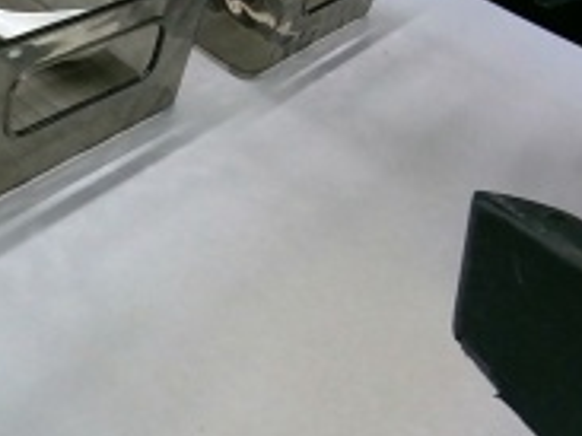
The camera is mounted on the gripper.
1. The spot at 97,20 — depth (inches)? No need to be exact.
The spot at 97,20 sits 9 in from the camera.
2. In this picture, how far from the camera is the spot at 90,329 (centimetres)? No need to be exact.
Along the camera's viewing axis, the spot at 90,329 is 24 cm out.
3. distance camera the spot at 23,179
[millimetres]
The estimated depth of the spot at 23,179 from the camera is 266 mm.
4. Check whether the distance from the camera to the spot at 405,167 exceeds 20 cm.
yes
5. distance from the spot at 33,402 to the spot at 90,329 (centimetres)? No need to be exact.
A straight line from the spot at 33,402 to the spot at 90,329 would be 3 cm long.
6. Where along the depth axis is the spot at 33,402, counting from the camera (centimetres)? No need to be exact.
Looking through the camera, the spot at 33,402 is about 21 cm away.
